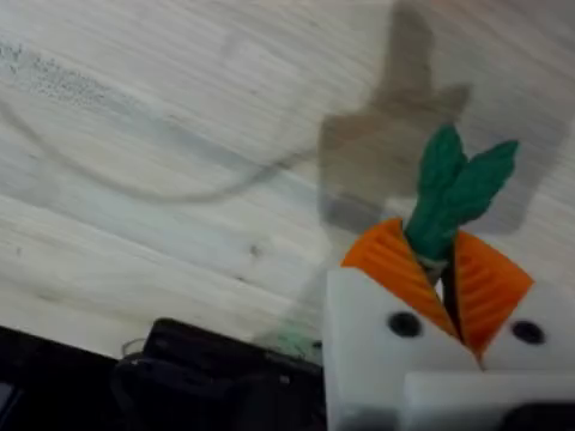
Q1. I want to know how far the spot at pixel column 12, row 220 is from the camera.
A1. 10 inches

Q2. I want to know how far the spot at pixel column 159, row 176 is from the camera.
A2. 9 inches

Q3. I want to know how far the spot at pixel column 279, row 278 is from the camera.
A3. 11 inches

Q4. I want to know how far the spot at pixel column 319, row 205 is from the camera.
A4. 9 inches

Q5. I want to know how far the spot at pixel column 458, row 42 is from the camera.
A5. 7 inches

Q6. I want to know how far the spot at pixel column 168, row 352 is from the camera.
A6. 12 inches

